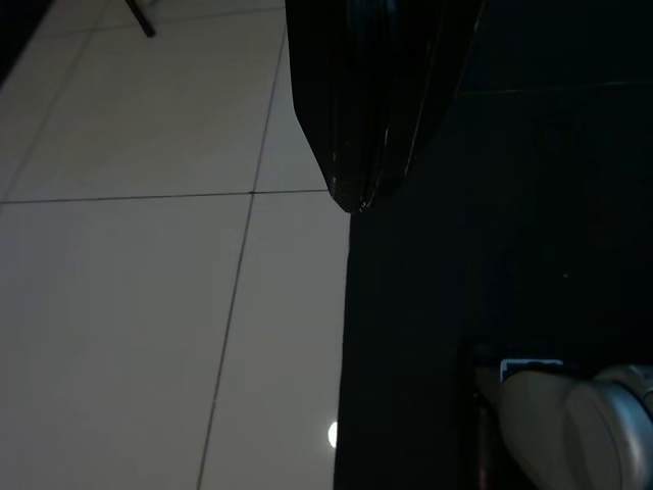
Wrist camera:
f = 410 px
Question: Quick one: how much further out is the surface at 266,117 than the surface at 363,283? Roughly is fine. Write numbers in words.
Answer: Nineteen centimetres.

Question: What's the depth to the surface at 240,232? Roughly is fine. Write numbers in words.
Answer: Seventy-two centimetres.

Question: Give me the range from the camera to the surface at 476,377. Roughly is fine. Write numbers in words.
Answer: Fifty-three centimetres.

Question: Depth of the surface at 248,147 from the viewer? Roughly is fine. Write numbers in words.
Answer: Eighty centimetres.

